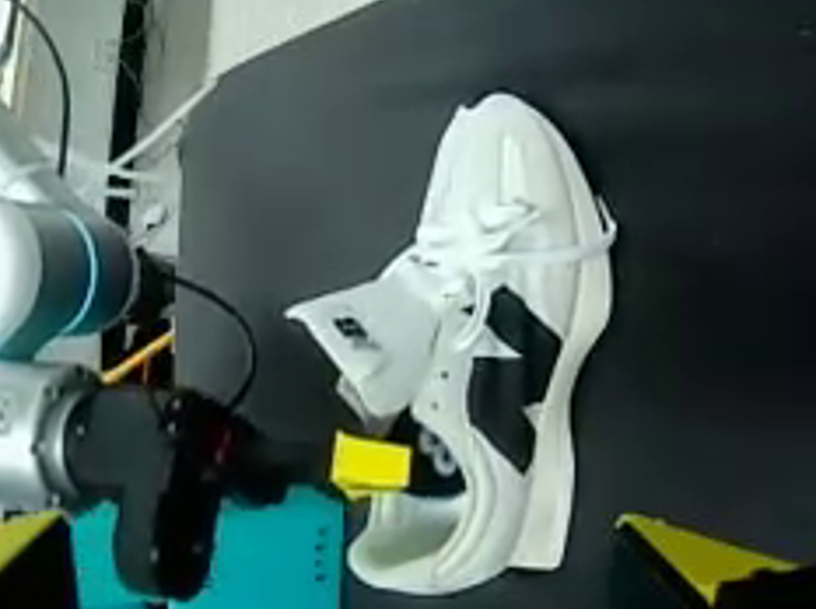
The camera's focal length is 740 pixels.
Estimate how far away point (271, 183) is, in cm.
72.2
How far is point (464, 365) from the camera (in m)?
0.370
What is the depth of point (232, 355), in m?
0.776
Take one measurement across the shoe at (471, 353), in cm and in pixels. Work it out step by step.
Actual size: about 22.8 cm
Edge pixels: (431, 186), (522, 564)
Apparent size = sqrt((522 - 431)^2 + (564 - 186)^2) = 389 px
